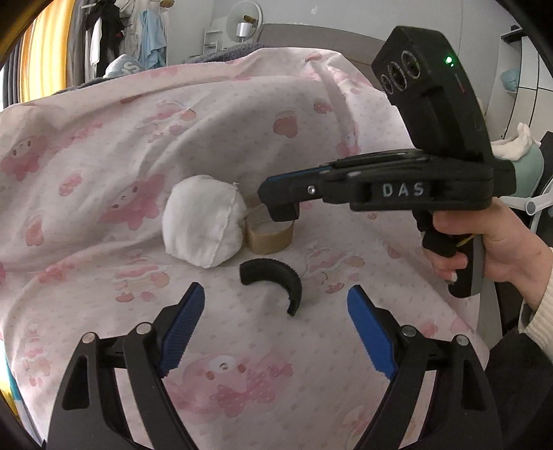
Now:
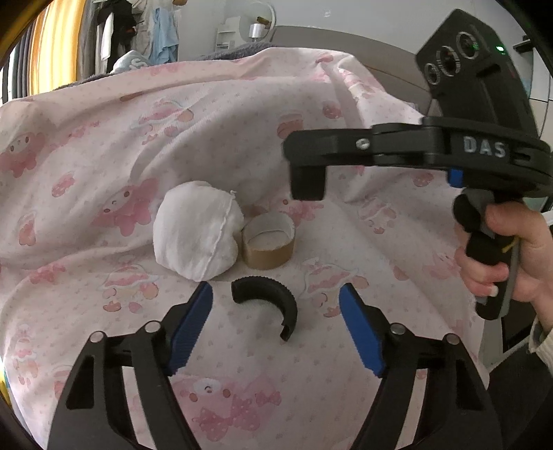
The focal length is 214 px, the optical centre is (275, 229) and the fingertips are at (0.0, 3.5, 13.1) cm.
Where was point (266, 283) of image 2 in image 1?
[271, 265]
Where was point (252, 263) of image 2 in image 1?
[256, 248]
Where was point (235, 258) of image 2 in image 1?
[240, 244]
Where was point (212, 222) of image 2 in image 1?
[218, 211]
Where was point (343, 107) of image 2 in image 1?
[332, 102]
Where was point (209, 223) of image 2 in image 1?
[216, 213]
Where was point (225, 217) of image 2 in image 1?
[230, 206]
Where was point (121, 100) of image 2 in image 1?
[121, 102]
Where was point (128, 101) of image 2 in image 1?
[129, 103]
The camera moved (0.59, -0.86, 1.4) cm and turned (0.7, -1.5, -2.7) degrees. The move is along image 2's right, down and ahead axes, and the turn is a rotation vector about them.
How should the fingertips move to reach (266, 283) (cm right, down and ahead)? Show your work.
Same point in image 1: (271, 265)
Lens distortion: too large to triangulate
Depth by eye ≈ 13.6 cm
Right of the camera = (x - centre x) × depth / focal length = (266 - 275) × 13.6 / 214 = -0.6 cm
Down from the camera = (y - centre y) × depth / focal length = (283 - 229) × 13.6 / 214 = 3.4 cm
Offset = (right, down, depth) - fingertips = (-0.6, 3.4, 13.6) - (0.0, 3.5, 13.1) = (-0.6, -0.1, 0.5) cm
Between the fingers? maybe
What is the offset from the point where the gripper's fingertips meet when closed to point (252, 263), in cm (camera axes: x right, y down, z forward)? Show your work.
Same point in image 1: (256, 248)
Lens distortion: small
With the camera's turn undone = (256, 248) rotated by (-0.7, 1.5, 2.7) degrees = (261, 250)
Disparity in y = 250 - 263 = -13 px
Pixels from centre = 250 - 229 = 21 px
Depth = (focal length × move down - pixels from centre × move ahead) / disparity = (214 × (-0.86) - 21 × 1.4) / (-13) = (-184.04 - 29.4) / (-13) = -213.44 / (-13) = 16.4 cm
Right of the camera = (x - centre x) × depth / focal length = (252 - 275) × 16.4 / 214 = -1.8 cm
Down from the camera = (y - centre y) × depth / focal length = (263 - 229) × 16.4 / 214 = 2.6 cm
Offset = (right, down, depth) - fingertips = (-1.8, 2.6, 16.4) - (0.0, 3.5, 13.1) = (-1.8, -0.9, 3.3) cm
Between the fingers? no
